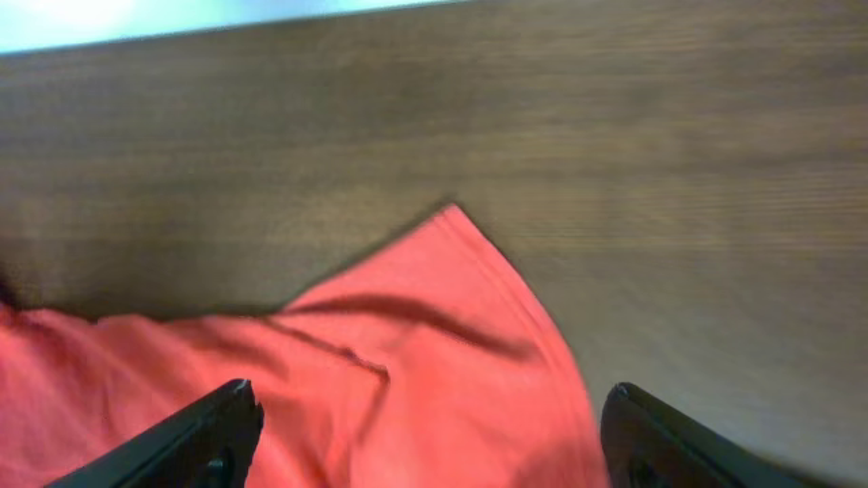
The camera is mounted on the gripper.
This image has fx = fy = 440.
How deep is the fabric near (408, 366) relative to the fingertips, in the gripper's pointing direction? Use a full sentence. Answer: Projected onto the approach axis, the distance from the fingertips to the fabric comes to 12.0cm.
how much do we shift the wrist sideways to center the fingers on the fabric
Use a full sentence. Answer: The lateral shift required before the jaws line up with the fabric is 1.2cm left.
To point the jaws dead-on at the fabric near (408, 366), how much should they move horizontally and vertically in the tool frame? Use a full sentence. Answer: In the end effector's frame, pointing the fingers straight at the fabric near (408, 366) calls for a shift of 1.2cm left and 9.1cm down.
